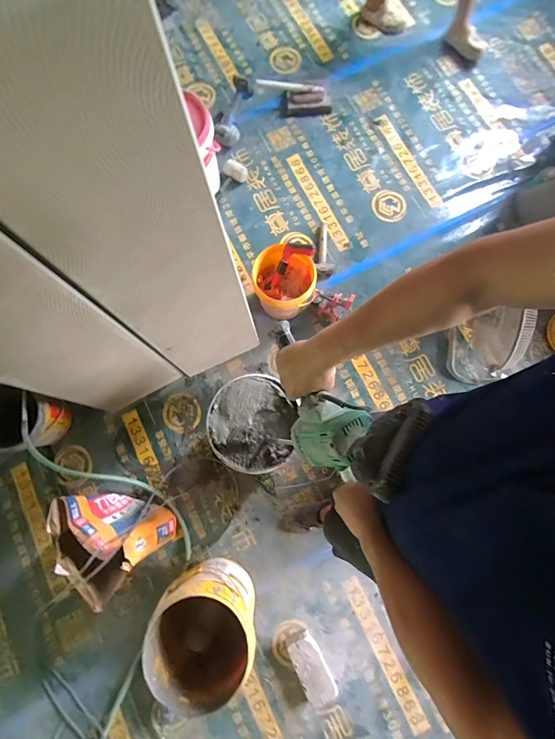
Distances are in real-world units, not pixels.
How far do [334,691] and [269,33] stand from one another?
2798mm

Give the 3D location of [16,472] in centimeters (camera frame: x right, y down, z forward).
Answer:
(-105.4, 41.7, 135.6)

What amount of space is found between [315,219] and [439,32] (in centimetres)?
107.9

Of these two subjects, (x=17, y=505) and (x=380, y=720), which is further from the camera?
(x=17, y=505)

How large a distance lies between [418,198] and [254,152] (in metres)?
0.808

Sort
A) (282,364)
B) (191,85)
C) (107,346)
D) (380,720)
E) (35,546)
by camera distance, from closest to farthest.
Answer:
(282,364) → (107,346) → (380,720) → (35,546) → (191,85)

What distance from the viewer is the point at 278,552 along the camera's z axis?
4.340 ft

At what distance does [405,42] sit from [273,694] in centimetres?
286.6

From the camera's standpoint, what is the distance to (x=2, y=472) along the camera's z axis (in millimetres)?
1419

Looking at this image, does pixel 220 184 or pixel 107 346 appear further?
pixel 220 184

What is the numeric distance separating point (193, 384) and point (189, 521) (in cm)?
55.1

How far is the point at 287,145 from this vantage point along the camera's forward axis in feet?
5.242

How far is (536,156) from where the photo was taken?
1.613 metres

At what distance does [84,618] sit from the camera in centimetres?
128.6

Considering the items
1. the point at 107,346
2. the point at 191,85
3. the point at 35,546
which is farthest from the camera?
the point at 191,85

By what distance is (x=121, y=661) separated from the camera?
125.3 cm

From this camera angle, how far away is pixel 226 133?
1.522m

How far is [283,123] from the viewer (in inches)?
63.33

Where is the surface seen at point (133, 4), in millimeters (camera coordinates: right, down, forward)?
(-160, -406, 374)

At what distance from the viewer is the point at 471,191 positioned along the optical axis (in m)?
1.616

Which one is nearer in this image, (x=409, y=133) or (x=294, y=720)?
(x=294, y=720)

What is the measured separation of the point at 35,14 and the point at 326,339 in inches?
19.39

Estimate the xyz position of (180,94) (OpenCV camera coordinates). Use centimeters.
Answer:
(-13.7, -38.8, 47.4)
